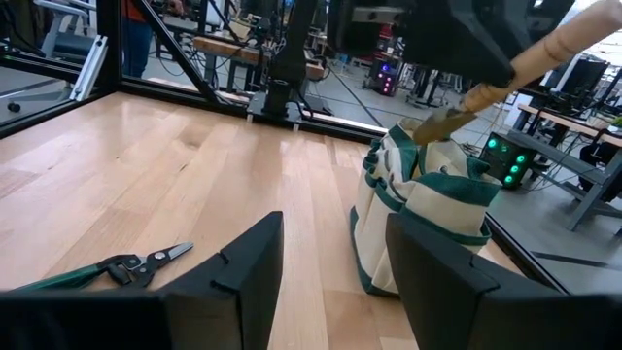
To set a cup down right next to the bag near (426, 183), which side of the image should it go on, left or right? Return JSON. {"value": "right"}
Suppose two copies of the wooden handle near (597, 22) slid sideways at the same speed in opposite directions. Which way, left or right, is the one that exits the photo first going? Return JSON. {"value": "right"}
